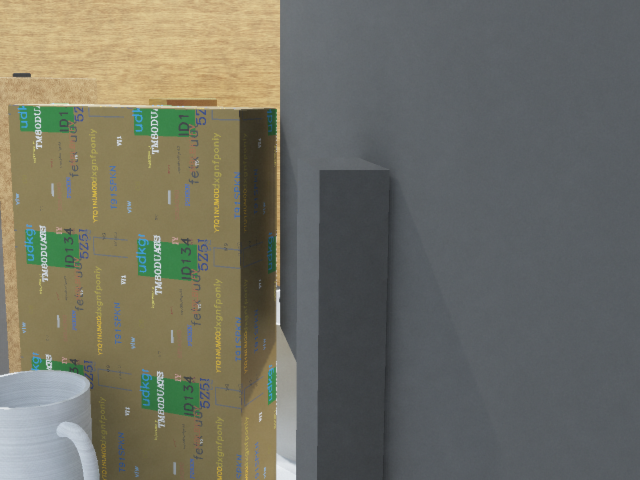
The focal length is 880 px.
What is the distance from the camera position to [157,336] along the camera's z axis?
63.7cm

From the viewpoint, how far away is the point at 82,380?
636mm

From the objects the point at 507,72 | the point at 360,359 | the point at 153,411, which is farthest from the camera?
the point at 153,411

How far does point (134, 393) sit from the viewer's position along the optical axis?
2.144 feet

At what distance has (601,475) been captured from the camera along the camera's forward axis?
0.16 meters

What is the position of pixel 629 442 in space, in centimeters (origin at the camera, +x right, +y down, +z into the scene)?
(5.4, 3.5, 15.2)

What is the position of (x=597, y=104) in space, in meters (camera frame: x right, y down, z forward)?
(0.051, -0.025, 0.161)

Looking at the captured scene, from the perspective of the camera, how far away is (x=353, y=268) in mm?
314

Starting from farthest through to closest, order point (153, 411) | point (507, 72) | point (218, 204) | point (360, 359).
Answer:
1. point (153, 411)
2. point (218, 204)
3. point (360, 359)
4. point (507, 72)

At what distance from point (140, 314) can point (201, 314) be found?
5.1 cm

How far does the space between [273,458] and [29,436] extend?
18.8 centimetres

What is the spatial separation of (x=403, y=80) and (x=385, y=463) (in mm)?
142

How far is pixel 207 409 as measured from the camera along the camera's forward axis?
24.83 inches

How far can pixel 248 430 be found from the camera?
0.63 metres

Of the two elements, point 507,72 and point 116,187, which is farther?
point 116,187

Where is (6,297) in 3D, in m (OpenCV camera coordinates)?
(-1.158, 0.212, 3.249)

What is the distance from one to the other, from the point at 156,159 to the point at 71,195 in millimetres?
80

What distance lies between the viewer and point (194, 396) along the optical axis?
63.3 cm

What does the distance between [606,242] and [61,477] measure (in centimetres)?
51.8

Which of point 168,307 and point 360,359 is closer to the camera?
point 360,359

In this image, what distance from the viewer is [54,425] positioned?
0.59 meters

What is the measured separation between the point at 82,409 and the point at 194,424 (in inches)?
3.18
